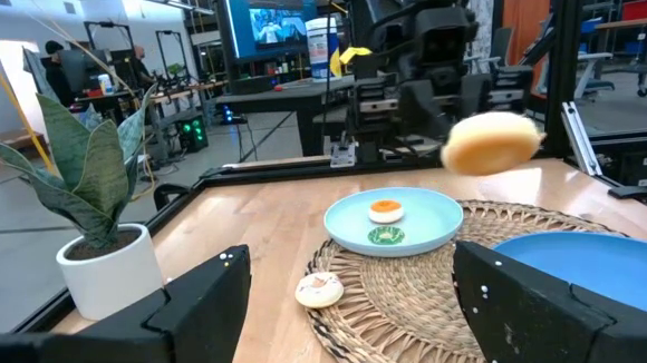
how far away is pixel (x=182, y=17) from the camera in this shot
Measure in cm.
The camera is separated from pixel (x=182, y=17) by 479.8 cm.
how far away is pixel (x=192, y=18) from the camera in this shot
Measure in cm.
The camera is separated from pixel (x=192, y=18) by 466.5 cm.
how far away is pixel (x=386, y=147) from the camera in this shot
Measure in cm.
The camera is separated from pixel (x=386, y=147) by 74.2 cm.
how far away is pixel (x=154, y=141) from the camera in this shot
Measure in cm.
The camera is separated from pixel (x=154, y=141) by 378.8 cm.
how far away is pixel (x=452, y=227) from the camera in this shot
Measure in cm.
The camera is separated from pixel (x=452, y=227) by 45.0 cm.
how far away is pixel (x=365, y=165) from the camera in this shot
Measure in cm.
The camera is separated from pixel (x=365, y=165) by 73.9 cm.
